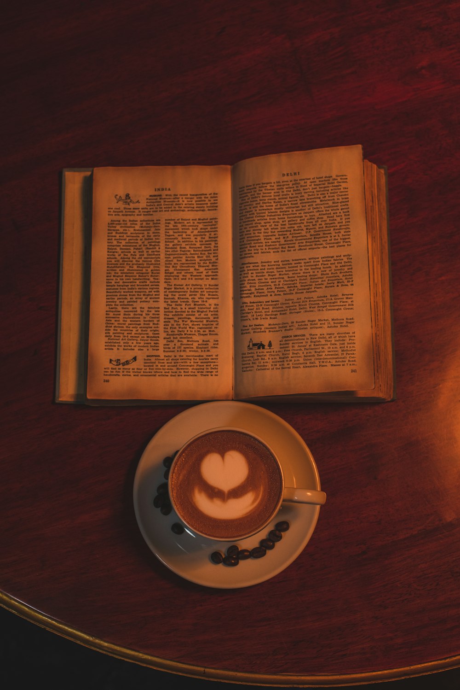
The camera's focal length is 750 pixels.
Estimate how far from the lens the white saucer is. [cm]
Answer: Around 59.1 cm
From the camera, how far is the thick book at <227, 281>? [cm]
Answer: Around 63.0 cm
Distance of the left book page at <160, 285> from the lens? [cm]
Answer: Around 63.1 cm
please estimate depth for the coffee cup at <230, 485>
[cm]
Answer: Around 56.7 cm
Where along the depth axis is the right book page at <302, 274>, counting from the camera? [cm]
Answer: Around 62.0 cm
Could you estimate how far the white ceramic cup at <228, 522> is from the camera? [cm]
Answer: Around 56.3 cm
I want to know how far the surface at <384, 98> is from the camera. [cm]
Answer: Around 64.0 cm
